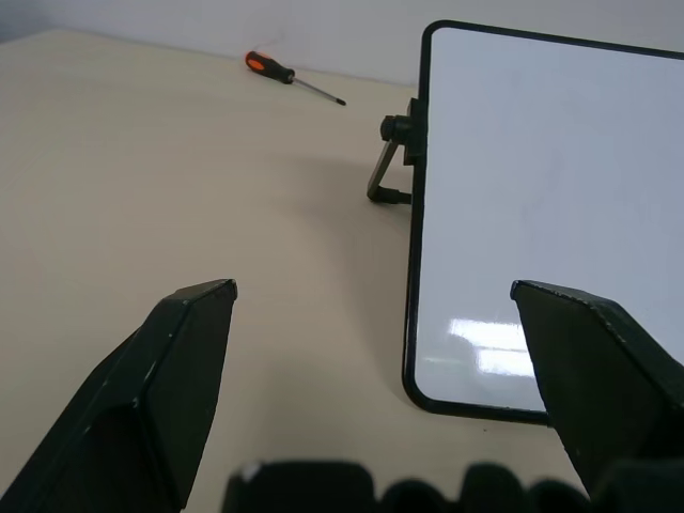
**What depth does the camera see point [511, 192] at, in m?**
around 0.201m

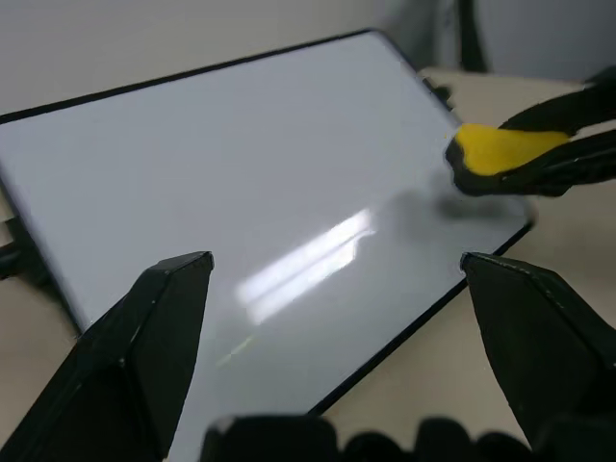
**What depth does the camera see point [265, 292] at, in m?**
around 0.185m

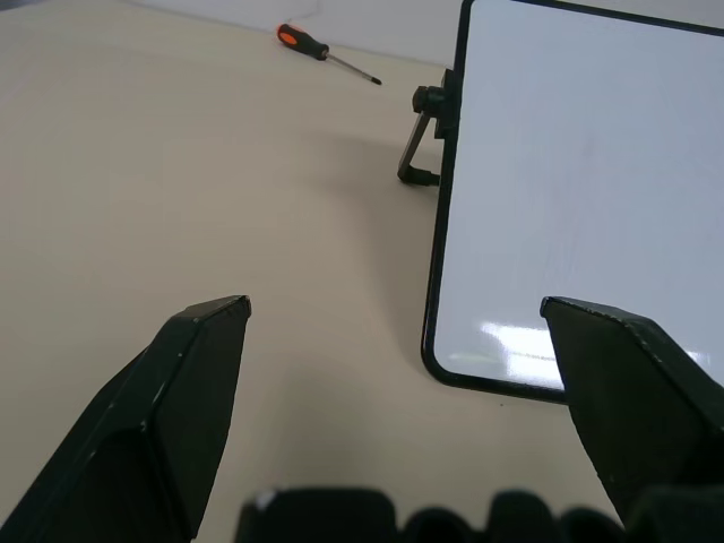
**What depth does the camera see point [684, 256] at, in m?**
around 0.199m

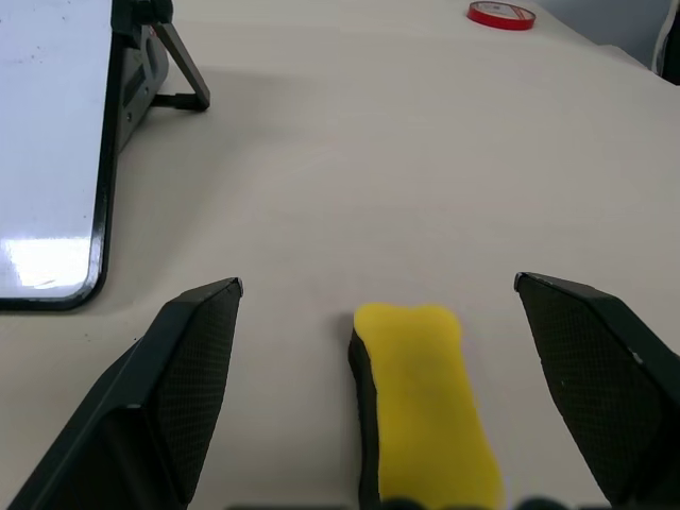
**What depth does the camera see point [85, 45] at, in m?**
around 0.166m

